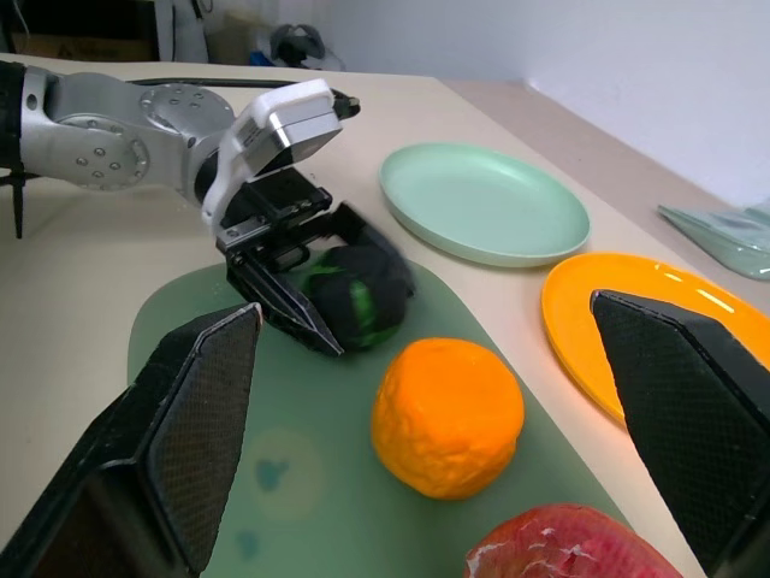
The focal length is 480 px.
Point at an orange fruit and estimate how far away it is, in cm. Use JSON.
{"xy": [448, 416], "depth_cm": 20.3}
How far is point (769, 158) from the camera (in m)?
0.576
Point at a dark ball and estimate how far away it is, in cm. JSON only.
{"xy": [356, 289], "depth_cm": 25.6}
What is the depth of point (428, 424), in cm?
20.2
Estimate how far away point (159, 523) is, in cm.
6.1
